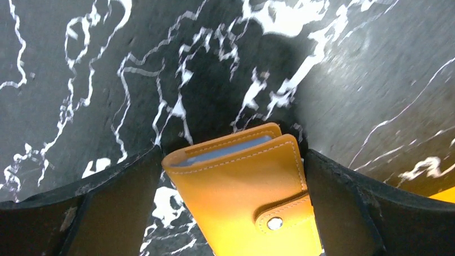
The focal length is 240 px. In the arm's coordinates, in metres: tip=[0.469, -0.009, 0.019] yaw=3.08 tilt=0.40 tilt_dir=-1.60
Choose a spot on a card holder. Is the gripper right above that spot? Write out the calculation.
Card holder: pixel (236, 173)
Where the gripper would land: (230, 152)
Offset right in the picture: about 0.004 m
Offset up in the picture: about -0.001 m
Picture right, in the arm's axes = (cos(yaw), sin(yaw)) = (cos(3.08), sin(3.08)) = (-0.998, 0.062)
Picture up, in the arm's axes = (-sin(yaw), cos(yaw)) = (-0.062, -0.998)
Move = offset right * picture right + offset up * picture up = 0.004 * (-0.998, 0.062) + (-0.001) * (-0.062, -0.998) = (-0.004, 0.001) m
New position = tip + move = (0.469, -0.009) + (-0.004, 0.001) = (0.465, -0.008) m
Distance to move = sqrt((-0.004)^2 + 0.001^2) = 0.004 m
Lined up (within 0.02 m)? 0.004 < 0.02, so yes
